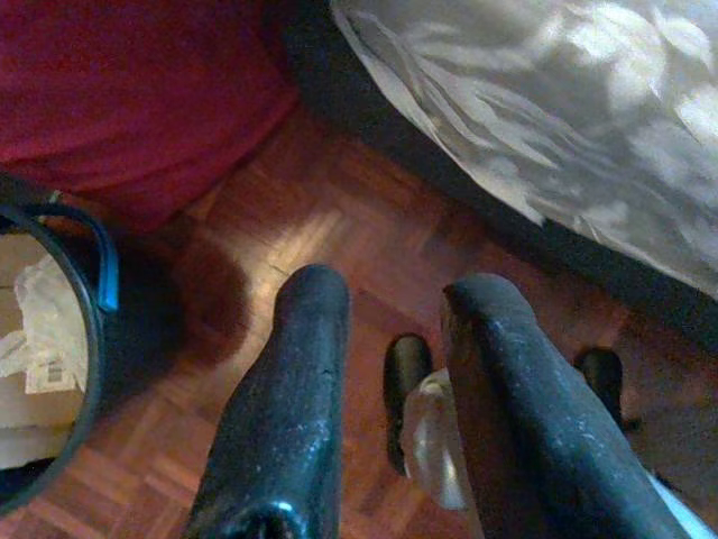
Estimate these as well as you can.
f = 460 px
how far is it the dark bin near column 68, row 338 to the parquet floor near column 327, row 236
No need to be exact.
Answer: I get 34 centimeters.
Quick one: depth of the dark bin near column 68, row 338? No need to be exact.
Answer: About 50 centimeters.
Which is nearest the camera out of the parquet floor near column 327, row 236 and pixel column 116, row 292?
Answer: Should be pixel column 116, row 292.
How far from the camera would you say pixel column 73, row 168 is? No need to be exact.
Answer: Somewhere near 42 centimeters.
